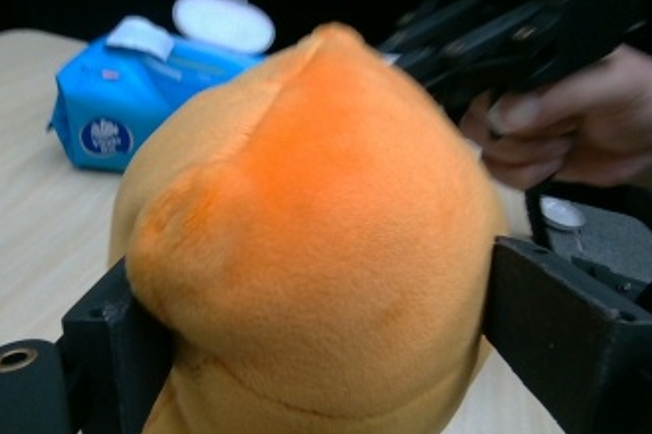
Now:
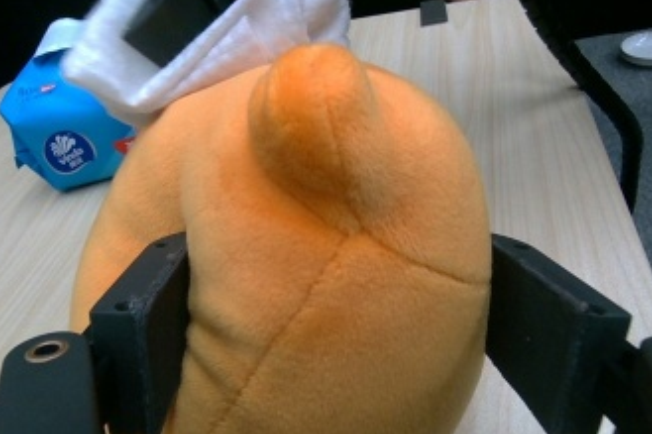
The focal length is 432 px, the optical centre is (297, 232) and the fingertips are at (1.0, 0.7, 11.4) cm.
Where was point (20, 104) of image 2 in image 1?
[79, 78]
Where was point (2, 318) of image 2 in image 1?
out of view
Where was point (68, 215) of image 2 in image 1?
[80, 192]
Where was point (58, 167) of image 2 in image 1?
[88, 146]
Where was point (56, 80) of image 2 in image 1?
[122, 71]
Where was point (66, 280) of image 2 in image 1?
[74, 256]
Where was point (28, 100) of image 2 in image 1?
[89, 78]
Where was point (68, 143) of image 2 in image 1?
[110, 131]
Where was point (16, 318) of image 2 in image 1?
[15, 278]
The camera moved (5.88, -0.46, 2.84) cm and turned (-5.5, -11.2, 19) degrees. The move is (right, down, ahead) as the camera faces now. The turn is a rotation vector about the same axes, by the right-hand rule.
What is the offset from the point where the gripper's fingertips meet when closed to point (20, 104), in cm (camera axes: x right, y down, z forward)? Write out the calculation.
Match in image 1: (79, 78)
Lens distortion: small
Without the rotation = (79, 78) rotated by (5.5, 11.2, -19) degrees = (129, 108)
Parallax in x = 129 − 20 = 109 px
Pixels from centre = 129 − 297 = -168 px
Depth = (focal length × move right − pixels from centre × move ahead) ÷ parallax = (432 × 5.88 − (-168) × 2.84) ÷ 109 = (2540.16 − (-477.12)) ÷ 109 = 3017.28 ÷ 109 = 27.7 cm
Right of the camera ≈ -17.9 cm
Down from the camera ≈ -8.3 cm
Offset = (right, down, depth) − fingertips = (-17.9, -8.3, 27.7) − (1.0, 0.7, 11.4) = (-18.9, -9.0, 16.3) cm
Is that point where the fingertips would close? no
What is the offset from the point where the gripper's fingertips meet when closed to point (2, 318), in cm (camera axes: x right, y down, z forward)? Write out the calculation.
Match in image 1: out of view, so can't triangulate
Depth by eye ≈ 23.4 cm
Right of the camera = (x − centre x) × depth ÷ focal length = (2 − 297) × 23.4 ÷ 432 = -16.0 cm
Down from the camera = (y − centre y) × depth ÷ focal length = (318 − 232) × 23.4 ÷ 432 = 4.7 cm
Offset = (right, down, depth) − fingertips = (-16.0, 4.7, 23.4) − (1.0, 0.7, 11.4) = (-17.0, 4.0, 12.0) cm
Is that point where the fingertips would close? no
